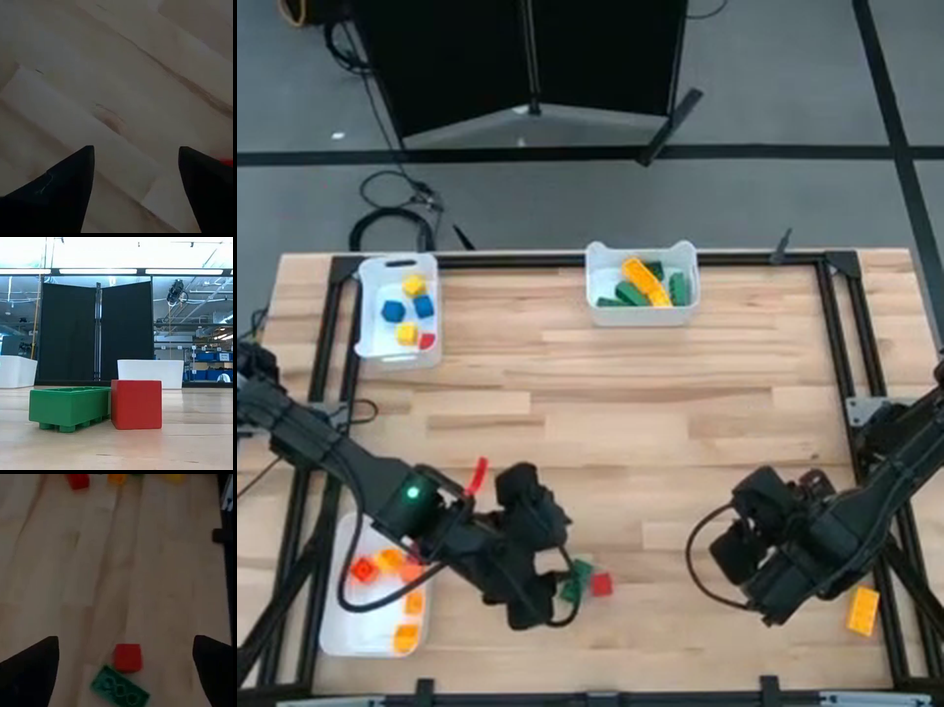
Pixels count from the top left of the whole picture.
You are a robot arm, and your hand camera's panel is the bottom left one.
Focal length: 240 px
<question>In the real world, how wide is the small red block at [127, 658]?</question>
<answer>0.035 m.</answer>
<question>Range to the longer green block at [119, 690]?</question>
<answer>0.269 m.</answer>
<question>Estimate the real-world distance between the longer green block at [119, 690] and the small red block at [127, 658].</question>
<answer>0.037 m.</answer>
